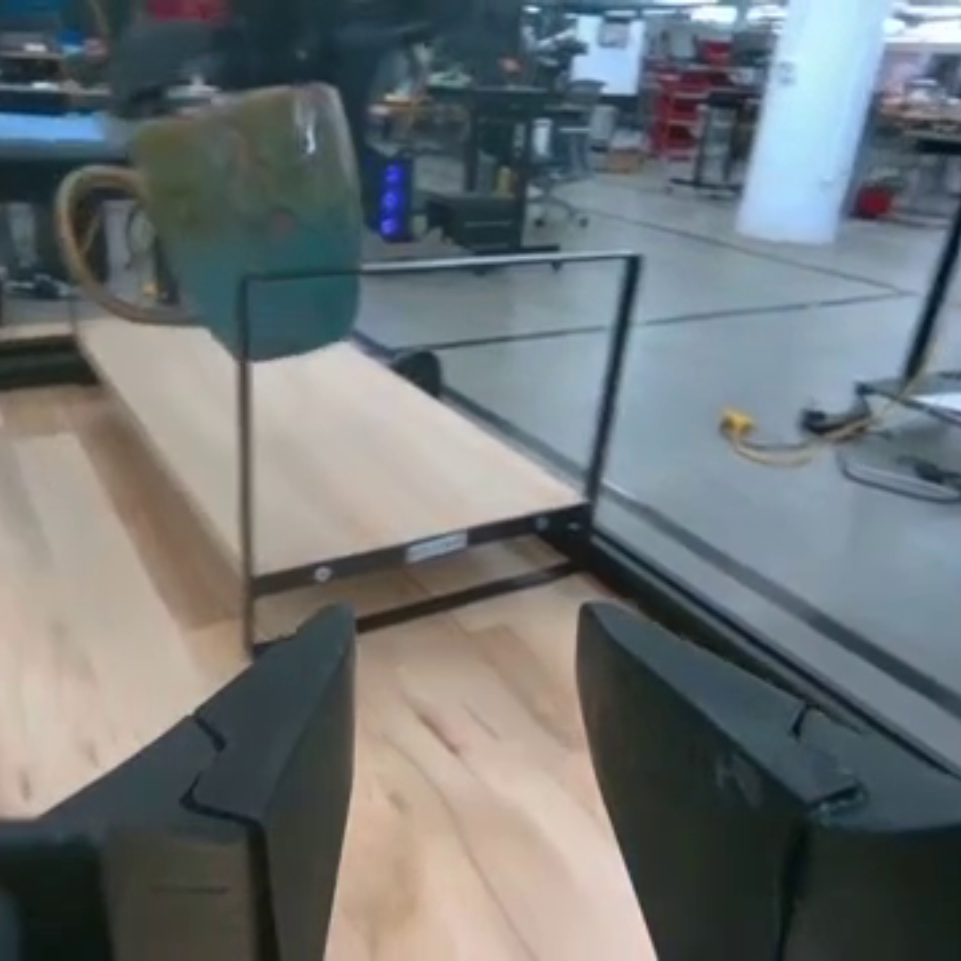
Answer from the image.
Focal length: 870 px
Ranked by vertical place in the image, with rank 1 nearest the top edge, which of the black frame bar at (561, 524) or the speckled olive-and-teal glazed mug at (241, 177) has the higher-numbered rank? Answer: the black frame bar
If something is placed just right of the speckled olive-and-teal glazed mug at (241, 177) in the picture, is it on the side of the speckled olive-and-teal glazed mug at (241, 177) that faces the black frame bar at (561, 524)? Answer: yes
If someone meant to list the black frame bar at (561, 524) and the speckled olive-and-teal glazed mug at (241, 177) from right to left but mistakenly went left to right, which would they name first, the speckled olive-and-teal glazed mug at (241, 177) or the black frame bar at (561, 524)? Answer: the speckled olive-and-teal glazed mug
